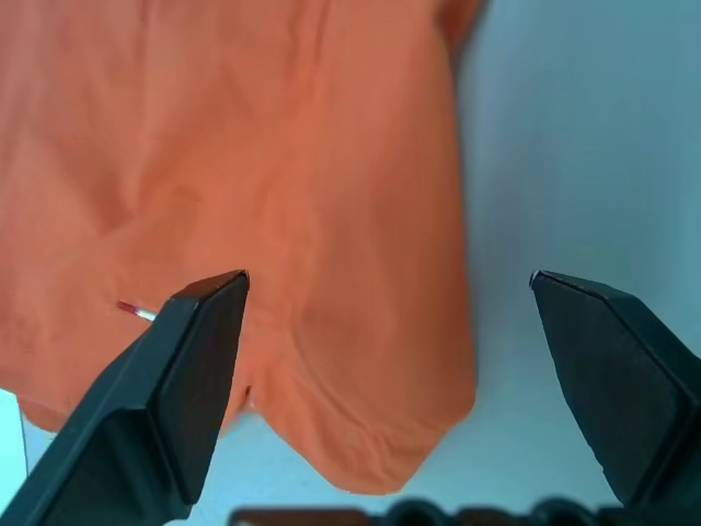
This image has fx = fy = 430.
From the camera, how far is the spot at x=458, y=329? Roughly is fine. Don't use digits. Fourteen centimetres.
which one is more distant the spot at x=227, y=21 or the spot at x=418, y=439 The spot at x=227, y=21.
What depth would a depth sensor at the camera report for the spot at x=558, y=323? Roughly is fine. Don't use digits. Nine centimetres.
Say the depth of the spot at x=449, y=147. Roughly is fine. Don't use digits. Thirteen centimetres.
Now find how far the spot at x=558, y=323 is from the spot at x=37, y=359. Roughly is fine. Don't use digits. Twenty-five centimetres.
depth of the spot at x=37, y=359
Roughly is fine. Don't use digits. Twenty-three centimetres.
